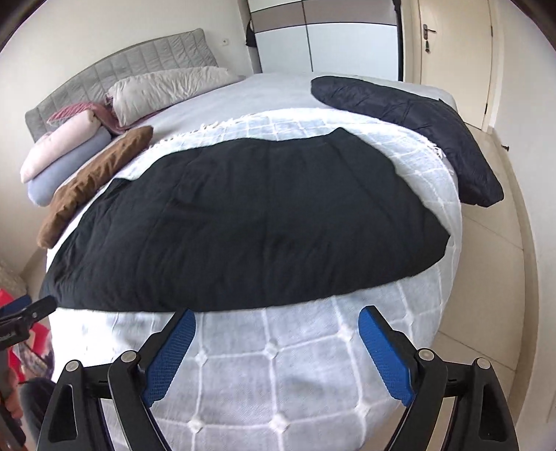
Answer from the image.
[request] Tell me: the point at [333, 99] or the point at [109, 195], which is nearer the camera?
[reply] the point at [109, 195]
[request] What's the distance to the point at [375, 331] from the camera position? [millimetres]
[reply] approximately 87 mm
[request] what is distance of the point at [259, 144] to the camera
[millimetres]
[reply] approximately 405 mm
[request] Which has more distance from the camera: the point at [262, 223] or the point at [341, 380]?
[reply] the point at [262, 223]
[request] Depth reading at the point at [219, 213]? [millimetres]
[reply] approximately 254 mm
